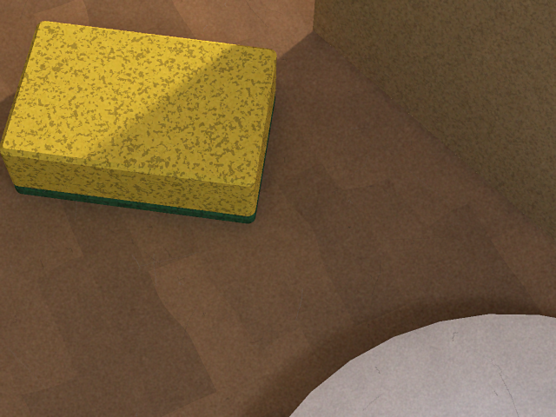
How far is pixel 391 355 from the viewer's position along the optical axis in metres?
0.40

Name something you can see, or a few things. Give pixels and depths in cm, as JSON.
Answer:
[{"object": "sponge", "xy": [142, 122], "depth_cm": 42.2}]

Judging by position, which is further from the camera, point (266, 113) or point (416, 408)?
point (266, 113)

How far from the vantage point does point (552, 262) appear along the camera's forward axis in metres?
0.43

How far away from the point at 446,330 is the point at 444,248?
0.161ft

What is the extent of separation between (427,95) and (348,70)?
49 mm

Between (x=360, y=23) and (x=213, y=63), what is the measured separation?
68 millimetres

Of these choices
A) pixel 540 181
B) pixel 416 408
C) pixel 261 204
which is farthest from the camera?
pixel 261 204

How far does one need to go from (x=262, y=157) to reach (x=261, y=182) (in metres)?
0.02

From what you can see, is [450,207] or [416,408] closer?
[416,408]

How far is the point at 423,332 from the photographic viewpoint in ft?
1.31

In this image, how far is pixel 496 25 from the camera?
0.38m

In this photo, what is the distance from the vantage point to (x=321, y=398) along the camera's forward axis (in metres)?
0.39

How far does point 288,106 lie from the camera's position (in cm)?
46.9

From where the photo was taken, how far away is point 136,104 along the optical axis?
42.5 cm

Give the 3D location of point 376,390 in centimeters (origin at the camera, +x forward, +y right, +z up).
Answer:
(39.1, 3.7, -6.9)

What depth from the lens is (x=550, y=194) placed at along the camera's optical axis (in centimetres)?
41.9

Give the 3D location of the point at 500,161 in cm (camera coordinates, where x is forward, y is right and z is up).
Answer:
(43.2, 9.3, 2.0)
